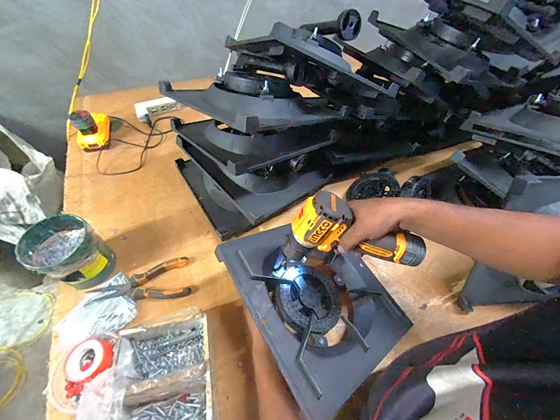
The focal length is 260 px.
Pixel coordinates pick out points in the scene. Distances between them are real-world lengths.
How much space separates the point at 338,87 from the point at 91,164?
2.317ft

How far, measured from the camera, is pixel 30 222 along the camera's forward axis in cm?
86.7

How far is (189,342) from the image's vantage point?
49.0cm

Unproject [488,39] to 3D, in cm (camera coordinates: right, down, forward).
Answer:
(46.4, -38.0, 57.0)

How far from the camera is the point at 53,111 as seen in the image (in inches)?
35.28

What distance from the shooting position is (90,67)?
33.41 inches

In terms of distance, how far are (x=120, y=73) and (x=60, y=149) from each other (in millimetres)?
377

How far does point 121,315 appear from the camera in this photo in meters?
0.508

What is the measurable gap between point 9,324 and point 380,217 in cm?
171.6

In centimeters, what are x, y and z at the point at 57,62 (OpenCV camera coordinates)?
(-70.1, -46.6, 80.7)

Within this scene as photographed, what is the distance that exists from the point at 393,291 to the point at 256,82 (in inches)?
20.59

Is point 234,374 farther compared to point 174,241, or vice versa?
point 174,241

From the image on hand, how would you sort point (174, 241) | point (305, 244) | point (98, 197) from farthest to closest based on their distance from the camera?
point (98, 197) → point (174, 241) → point (305, 244)

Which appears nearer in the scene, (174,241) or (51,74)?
(174,241)

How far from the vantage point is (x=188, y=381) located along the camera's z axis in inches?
15.31

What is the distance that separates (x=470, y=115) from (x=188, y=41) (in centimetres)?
92.4

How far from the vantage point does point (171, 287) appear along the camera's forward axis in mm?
550

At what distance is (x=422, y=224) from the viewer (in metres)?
0.371

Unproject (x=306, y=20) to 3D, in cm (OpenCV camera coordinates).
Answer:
(10.4, -74.3, 100.3)

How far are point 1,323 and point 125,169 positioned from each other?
3.826 feet

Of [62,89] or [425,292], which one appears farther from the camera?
[62,89]

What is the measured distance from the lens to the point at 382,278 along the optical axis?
1.933 ft

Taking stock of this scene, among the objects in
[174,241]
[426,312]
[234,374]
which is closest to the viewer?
[234,374]
